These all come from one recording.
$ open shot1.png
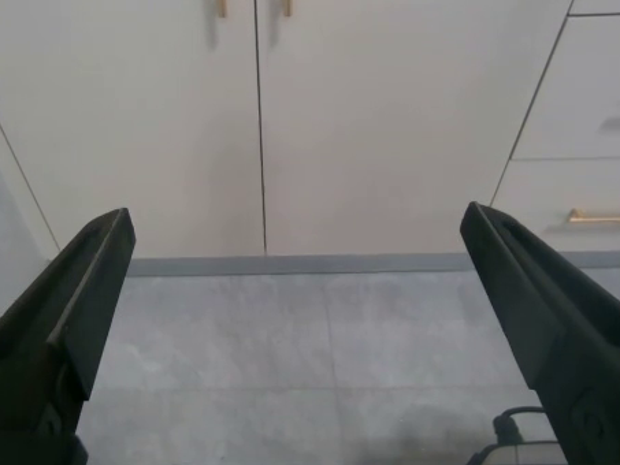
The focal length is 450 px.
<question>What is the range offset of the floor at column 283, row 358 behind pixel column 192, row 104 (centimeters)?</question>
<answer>18.8 centimetres</answer>
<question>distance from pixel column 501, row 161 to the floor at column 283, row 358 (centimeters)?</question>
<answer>52.8 centimetres</answer>
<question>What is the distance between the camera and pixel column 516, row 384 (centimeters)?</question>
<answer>84.7 centimetres</answer>
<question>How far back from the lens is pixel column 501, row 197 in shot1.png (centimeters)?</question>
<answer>84.6 centimetres</answer>
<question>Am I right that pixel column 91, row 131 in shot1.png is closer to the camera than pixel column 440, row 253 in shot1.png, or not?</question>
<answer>yes</answer>
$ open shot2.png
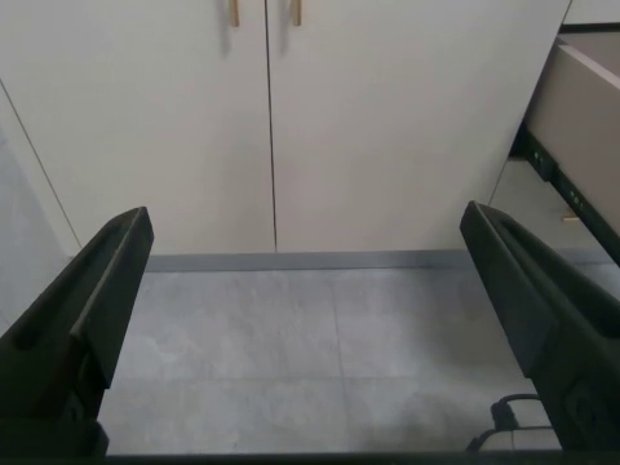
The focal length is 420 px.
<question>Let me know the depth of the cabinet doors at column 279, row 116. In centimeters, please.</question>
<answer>68.6 centimetres</answer>
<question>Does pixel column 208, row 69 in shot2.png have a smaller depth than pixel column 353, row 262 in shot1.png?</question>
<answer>yes</answer>
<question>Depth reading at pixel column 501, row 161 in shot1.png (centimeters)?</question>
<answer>78.5 centimetres</answer>
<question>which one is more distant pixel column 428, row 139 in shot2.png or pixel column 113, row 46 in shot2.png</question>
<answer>pixel column 428, row 139 in shot2.png</answer>
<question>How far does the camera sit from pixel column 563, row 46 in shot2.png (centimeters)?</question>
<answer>63.7 centimetres</answer>
